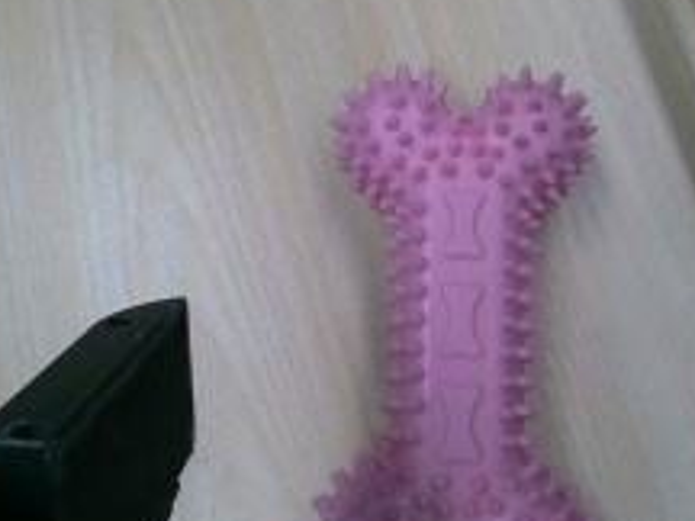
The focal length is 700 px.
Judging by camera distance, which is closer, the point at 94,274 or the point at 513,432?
the point at 513,432

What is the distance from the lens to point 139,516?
0.078 metres

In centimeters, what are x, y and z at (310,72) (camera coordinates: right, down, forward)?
(-1.0, -5.0, 19.0)

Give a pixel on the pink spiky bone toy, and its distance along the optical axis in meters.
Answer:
[458, 339], 0.141 meters

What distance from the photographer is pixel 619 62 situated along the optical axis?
182 mm

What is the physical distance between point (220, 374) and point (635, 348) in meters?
0.101

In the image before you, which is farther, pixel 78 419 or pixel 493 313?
pixel 493 313

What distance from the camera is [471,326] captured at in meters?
0.142

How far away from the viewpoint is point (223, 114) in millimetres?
189

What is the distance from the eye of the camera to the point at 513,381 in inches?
5.50

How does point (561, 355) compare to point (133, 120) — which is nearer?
point (561, 355)

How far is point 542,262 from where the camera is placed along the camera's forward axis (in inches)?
6.75

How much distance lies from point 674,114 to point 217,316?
128 mm

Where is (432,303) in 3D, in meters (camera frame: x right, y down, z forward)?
(0.018, 0.009, 0.144)

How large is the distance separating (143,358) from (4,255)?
4.89 inches

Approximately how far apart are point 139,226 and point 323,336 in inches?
2.21

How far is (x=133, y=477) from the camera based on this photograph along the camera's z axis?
77 millimetres

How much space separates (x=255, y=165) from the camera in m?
0.185
